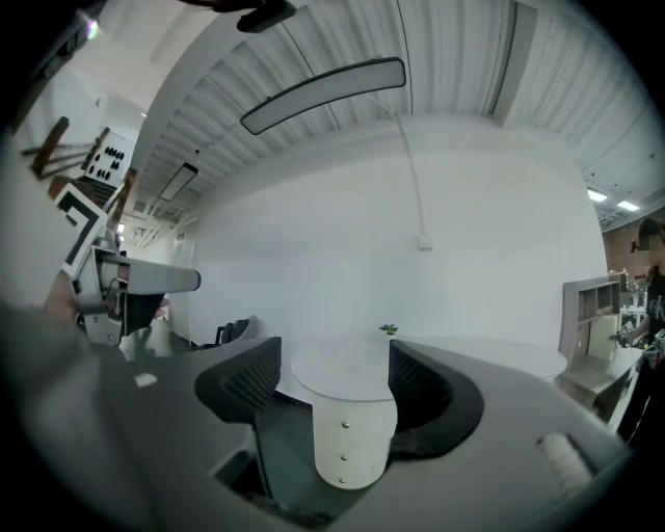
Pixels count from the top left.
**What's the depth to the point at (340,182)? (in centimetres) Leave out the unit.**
114.9

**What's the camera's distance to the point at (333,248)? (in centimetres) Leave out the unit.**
108.3

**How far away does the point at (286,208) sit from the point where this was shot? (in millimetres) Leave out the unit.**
1304

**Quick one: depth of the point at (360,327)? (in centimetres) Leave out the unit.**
93.4

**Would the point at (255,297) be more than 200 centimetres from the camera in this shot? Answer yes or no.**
no

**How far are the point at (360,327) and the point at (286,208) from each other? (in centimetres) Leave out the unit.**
112.8

